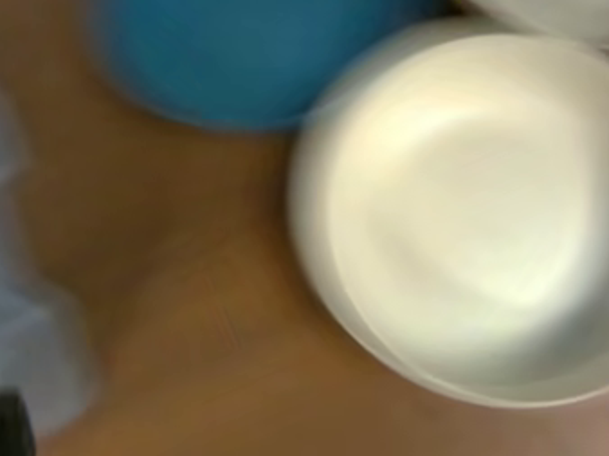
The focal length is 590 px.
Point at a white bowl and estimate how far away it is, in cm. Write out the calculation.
Position in the image: (510, 215)
Edge pixels: (473, 400), (547, 38)
Size in the image = sqrt((547 - 473)^2 + (400 - 38)^2) = 369 px
Actual size: about 21.0 cm
Distance = focal length * actual size / size in the image = 590 * 21.0 / 369 = 33.6 cm
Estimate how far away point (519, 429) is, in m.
0.314
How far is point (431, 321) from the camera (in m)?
0.336
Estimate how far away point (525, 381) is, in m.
0.321
